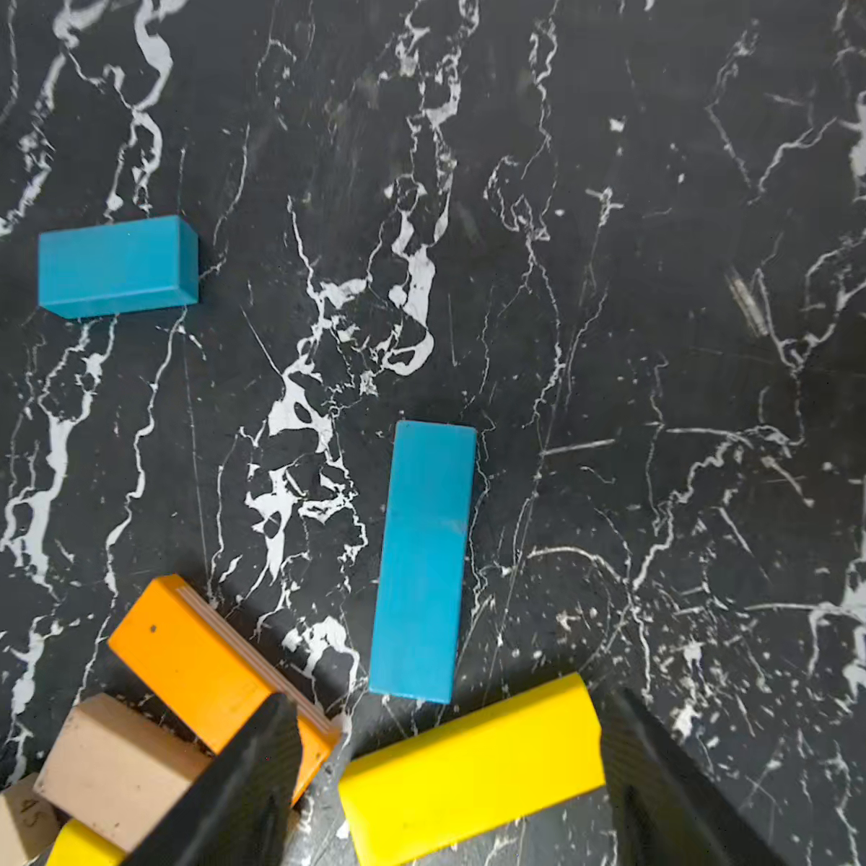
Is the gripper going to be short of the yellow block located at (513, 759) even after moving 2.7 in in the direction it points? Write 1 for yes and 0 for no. 0
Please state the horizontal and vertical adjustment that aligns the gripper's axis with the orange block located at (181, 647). To line the gripper up with the orange block located at (181, 647) in its own frame, it should move 3.9 in left and 2.1 in down.
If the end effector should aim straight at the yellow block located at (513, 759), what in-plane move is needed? 0.8 in right and 3.0 in down, roughly.
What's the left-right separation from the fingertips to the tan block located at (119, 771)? Probably 4.7 in left.
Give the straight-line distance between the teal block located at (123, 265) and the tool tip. The teal block located at (123, 265) is 7.8 in away.
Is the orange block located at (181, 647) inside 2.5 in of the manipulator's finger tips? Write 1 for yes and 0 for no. 0
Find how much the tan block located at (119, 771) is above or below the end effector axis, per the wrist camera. That's 3.4 in down, gripper frame.
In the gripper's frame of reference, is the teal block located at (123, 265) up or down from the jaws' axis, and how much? The up/down move of the end effector in its own frame that lines it up with the teal block located at (123, 265) is 2.3 in up.
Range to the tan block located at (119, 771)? 6.7 in, roughly.
